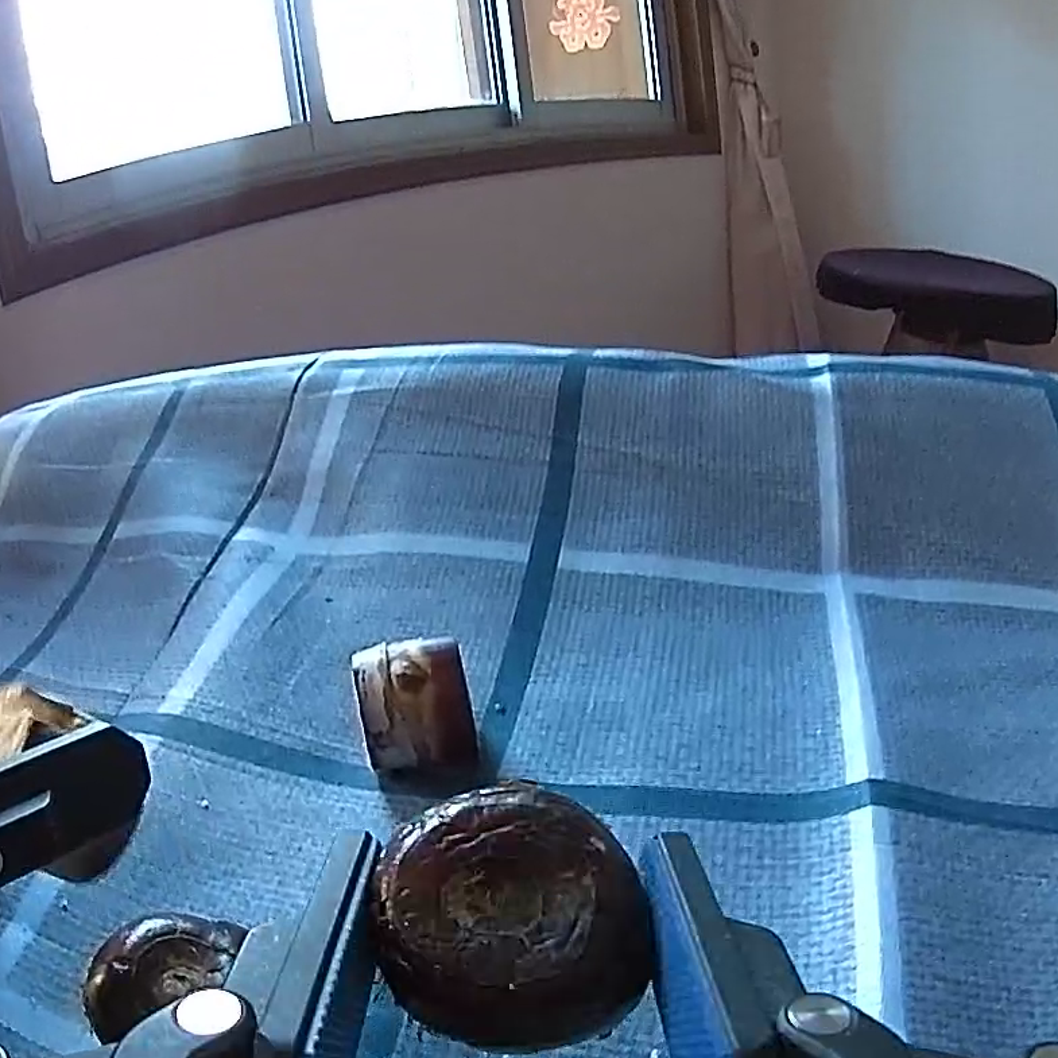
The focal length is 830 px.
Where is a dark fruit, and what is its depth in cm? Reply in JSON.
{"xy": [514, 919], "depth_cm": 10.2}
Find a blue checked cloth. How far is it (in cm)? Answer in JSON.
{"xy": [844, 620], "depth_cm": 25.6}
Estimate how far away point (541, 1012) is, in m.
0.097
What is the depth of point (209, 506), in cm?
34.7
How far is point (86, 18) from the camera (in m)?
0.912
